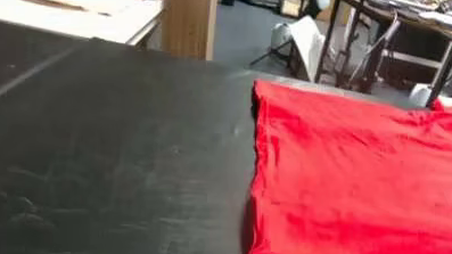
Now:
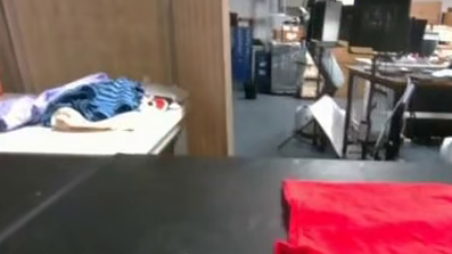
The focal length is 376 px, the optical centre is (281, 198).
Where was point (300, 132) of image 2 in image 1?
[275, 51]
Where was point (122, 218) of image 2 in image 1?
[106, 106]
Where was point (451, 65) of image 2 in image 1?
[439, 8]
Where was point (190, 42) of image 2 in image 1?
out of view
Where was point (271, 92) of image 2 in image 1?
[250, 2]
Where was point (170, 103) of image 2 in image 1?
out of view
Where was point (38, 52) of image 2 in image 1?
out of view
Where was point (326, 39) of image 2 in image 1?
out of view
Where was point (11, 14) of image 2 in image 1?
out of view
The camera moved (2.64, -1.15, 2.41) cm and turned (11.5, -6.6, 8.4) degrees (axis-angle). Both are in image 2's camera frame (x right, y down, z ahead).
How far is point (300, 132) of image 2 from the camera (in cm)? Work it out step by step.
In image 1: (275, 51)
Lens distortion: small
Corrected for the turn = (275, 51) rotated by (-11.5, 6.6, -8.4) degrees = (303, 132)
Shift in x = 303 - 300 = 3 px, too small to triangulate
Depth by eye ≈ 379.5 cm
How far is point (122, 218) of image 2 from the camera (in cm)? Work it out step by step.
In image 1: (106, 106)
Lens distortion: small
Corrected for the turn = (106, 106) rotated by (-11.5, 6.6, -8.4) degrees = (154, 207)
Shift in x = 154 - 122 = 32 px
Pixels from centre = 154 - 281 = -127 px
Depth = (focal length · move right - pixels from centre · move ahead) / shift = (376 · 2.64 - (-127) · 2.41) / 32 = (992.64 - (-306.07)) / 32 = 1298.71 / 32 = 40.6 cm
